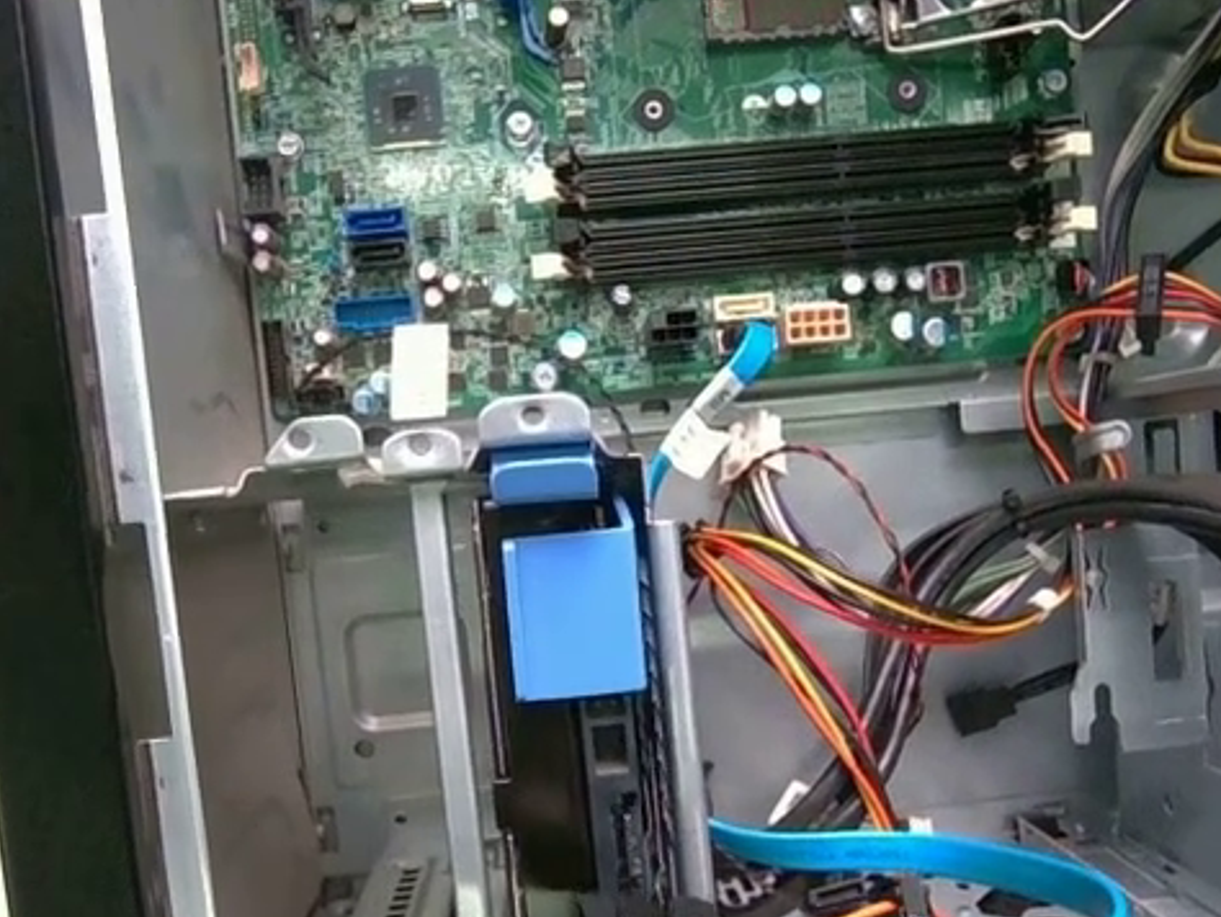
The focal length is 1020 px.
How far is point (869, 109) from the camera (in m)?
0.297
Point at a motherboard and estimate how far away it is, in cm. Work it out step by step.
Position in the image: (586, 145)
Opposite edges: (240, 167), (1067, 167)
Apparent size = 1067 - 240 = 827 px
True size ~ 23.6 cm
Depth = focal length * true size / apparent size = 1020 * 23.6 / 827 = 29.1 cm
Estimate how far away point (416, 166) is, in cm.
29.2
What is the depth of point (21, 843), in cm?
14.4
